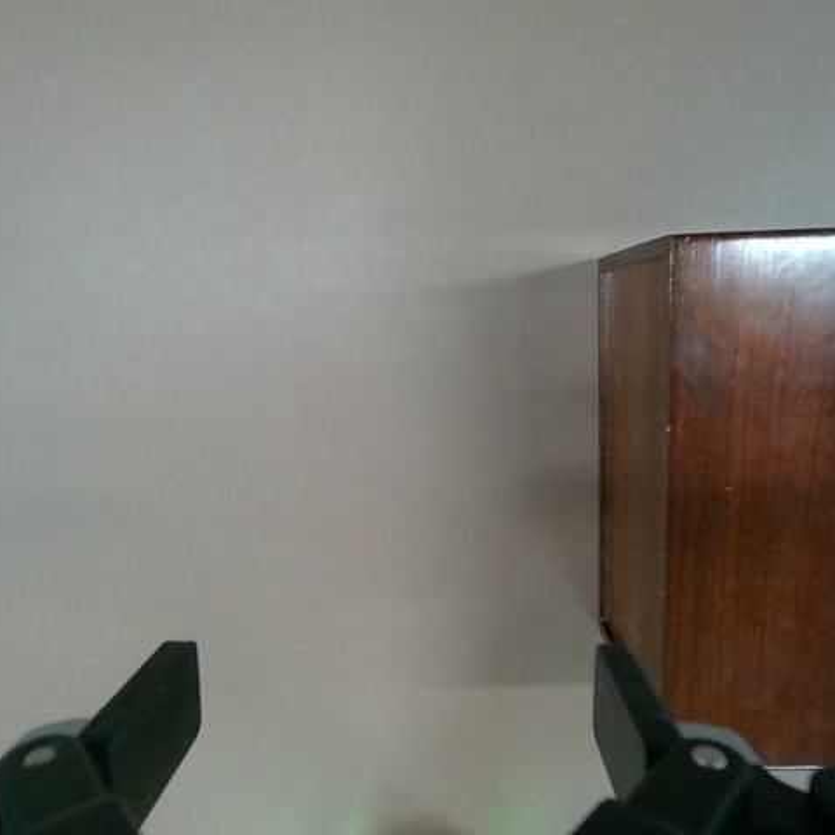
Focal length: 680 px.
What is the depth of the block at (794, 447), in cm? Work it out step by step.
Physical size: about 33.6 cm
Opposite edges: (794, 232), (794, 762)
Size in the image = 762 - 232 = 530 px
Distance from the camera = focal length * physical size / size in the image = 680 * 33.6 / 530 = 43.1 cm
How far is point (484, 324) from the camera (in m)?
0.606
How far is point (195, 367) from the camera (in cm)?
62.2
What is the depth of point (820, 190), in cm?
57.6
